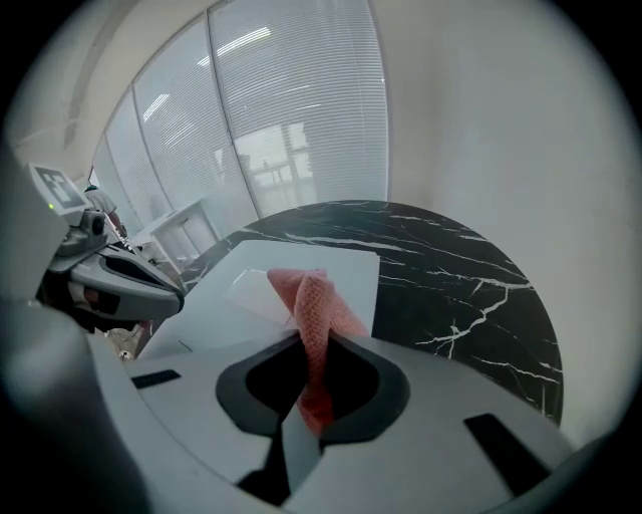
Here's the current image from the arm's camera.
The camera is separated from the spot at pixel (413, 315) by 17.1 centimeters.
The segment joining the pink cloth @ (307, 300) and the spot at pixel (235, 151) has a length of 133.4 centimeters.
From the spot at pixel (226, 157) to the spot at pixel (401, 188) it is 134.9 centimeters.
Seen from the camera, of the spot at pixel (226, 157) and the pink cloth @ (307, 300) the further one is the spot at pixel (226, 157).
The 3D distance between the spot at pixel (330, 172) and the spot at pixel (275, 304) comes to 105.9 centimeters.
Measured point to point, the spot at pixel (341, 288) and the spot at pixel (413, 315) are 11.0 centimeters apart.
